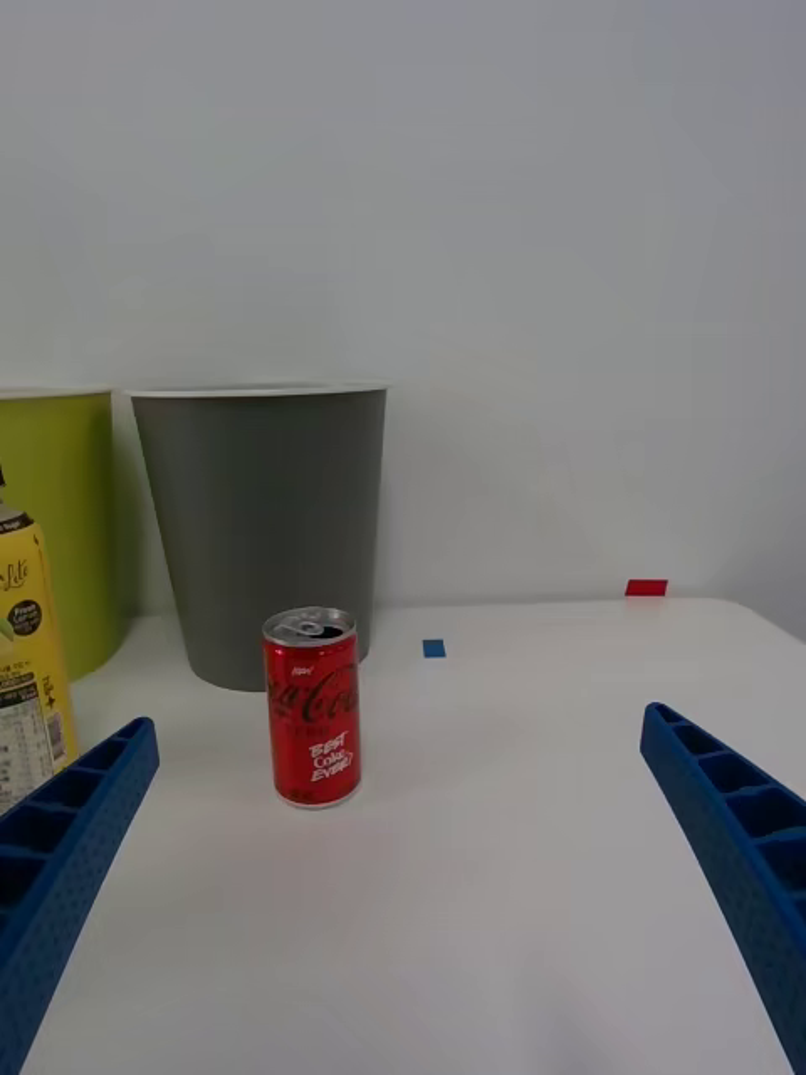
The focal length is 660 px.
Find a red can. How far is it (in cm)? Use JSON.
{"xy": [313, 707], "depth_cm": 35.9}
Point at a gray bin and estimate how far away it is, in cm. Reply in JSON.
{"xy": [261, 529], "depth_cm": 47.3}
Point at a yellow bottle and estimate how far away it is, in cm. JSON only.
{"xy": [26, 674], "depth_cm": 35.8}
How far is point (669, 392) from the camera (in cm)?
65.1
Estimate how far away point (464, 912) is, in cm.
30.6
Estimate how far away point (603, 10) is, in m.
0.55
